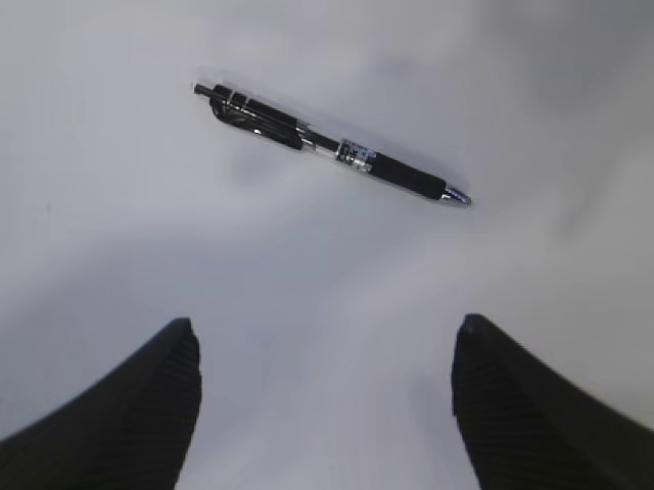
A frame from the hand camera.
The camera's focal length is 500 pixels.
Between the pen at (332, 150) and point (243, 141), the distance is 46 mm.
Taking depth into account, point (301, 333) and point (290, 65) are 139 mm apart.
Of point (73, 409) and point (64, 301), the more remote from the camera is point (64, 301).
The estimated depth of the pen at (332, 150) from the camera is 246 mm.
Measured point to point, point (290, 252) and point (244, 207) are 33 mm apart.
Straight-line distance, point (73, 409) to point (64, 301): 212 mm.
